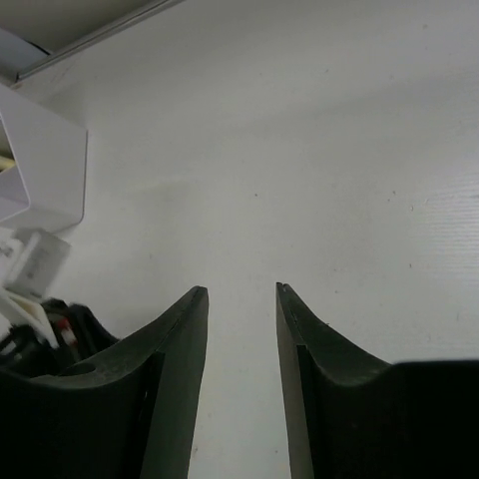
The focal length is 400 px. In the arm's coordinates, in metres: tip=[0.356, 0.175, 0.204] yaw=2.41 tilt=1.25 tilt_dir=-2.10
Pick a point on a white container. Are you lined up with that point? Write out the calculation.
White container: at (39, 194)
Spot straight below the gripper: (376, 331)
Gap right in the image ≈ -0.352 m
Gap up in the image ≈ 0.173 m
Image right, in the arm's axes = (cos(yaw), sin(yaw)) = (cos(2.41), sin(2.41)) = (-0.744, 0.668)
Image up, in the arm's axes = (-sin(yaw), cos(yaw)) = (-0.668, -0.744)
Move = gap right * image right + gap up * image up = -0.352 * (-0.744, 0.668) + 0.173 * (-0.668, -0.744) = (0.146, -0.364) m
New position = tip + move = (0.356, 0.175) + (0.146, -0.364) = (0.502, -0.189) m
Length of the move = sqrt(0.146^2 + (-0.364)^2) = 0.392 m
Lined up (within 0.02 m)? 0.392 >= 0.02, so no
